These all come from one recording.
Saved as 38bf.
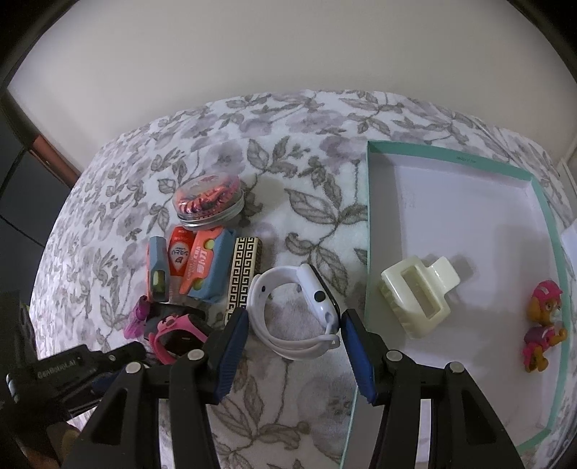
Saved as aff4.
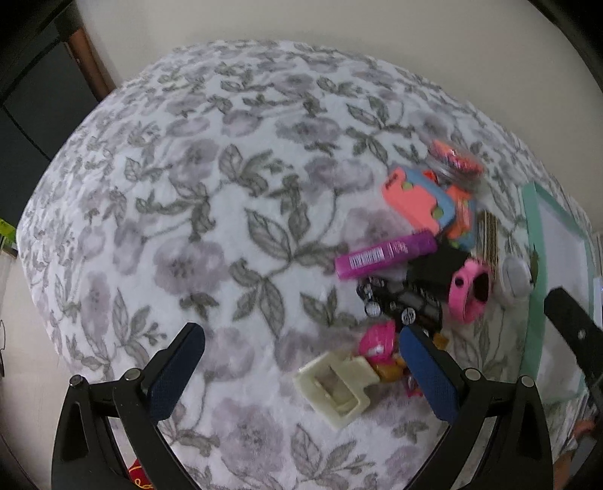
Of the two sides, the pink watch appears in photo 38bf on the left.
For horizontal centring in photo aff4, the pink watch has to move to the left.
